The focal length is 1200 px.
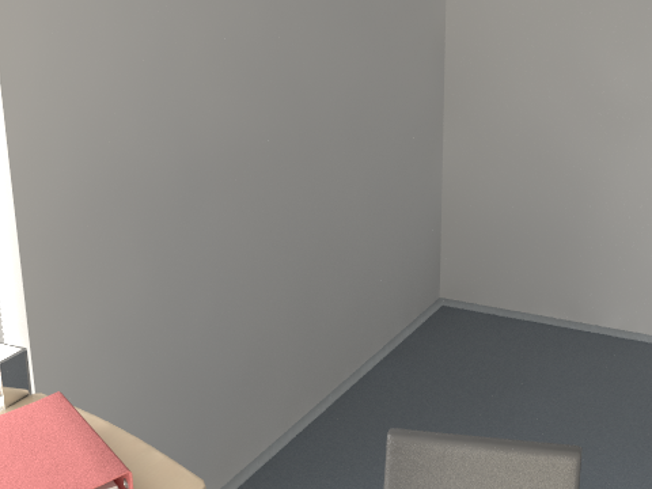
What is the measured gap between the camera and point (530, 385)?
18.2 feet

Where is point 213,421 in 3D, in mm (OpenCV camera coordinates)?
(-417, 668, 4589)

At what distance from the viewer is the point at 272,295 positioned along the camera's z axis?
15.9ft

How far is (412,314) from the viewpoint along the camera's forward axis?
20.3ft

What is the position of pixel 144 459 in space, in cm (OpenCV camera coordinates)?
(-30, 36, 205)

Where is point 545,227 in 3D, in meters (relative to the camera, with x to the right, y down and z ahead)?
(1.12, -0.09, 6.09)

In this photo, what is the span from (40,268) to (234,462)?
4.89 ft

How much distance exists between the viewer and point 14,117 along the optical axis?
341 centimetres

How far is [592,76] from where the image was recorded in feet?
18.8

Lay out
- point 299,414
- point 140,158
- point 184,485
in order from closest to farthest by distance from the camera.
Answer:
point 184,485, point 140,158, point 299,414

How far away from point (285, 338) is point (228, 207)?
0.78 meters

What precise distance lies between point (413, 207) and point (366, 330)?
2.32 ft

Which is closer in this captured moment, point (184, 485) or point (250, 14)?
point (184, 485)

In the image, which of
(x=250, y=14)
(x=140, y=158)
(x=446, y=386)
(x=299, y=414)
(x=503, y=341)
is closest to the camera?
(x=140, y=158)

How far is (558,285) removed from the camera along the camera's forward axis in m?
6.15

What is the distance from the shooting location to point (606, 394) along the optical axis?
5439 millimetres

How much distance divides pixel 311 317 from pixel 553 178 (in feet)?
5.19

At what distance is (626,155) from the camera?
5762 millimetres

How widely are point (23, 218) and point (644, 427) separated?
290cm

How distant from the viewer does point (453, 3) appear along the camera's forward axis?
5.96 metres

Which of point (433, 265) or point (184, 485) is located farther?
point (433, 265)

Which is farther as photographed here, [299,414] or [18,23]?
[299,414]

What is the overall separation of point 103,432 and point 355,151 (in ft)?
10.8
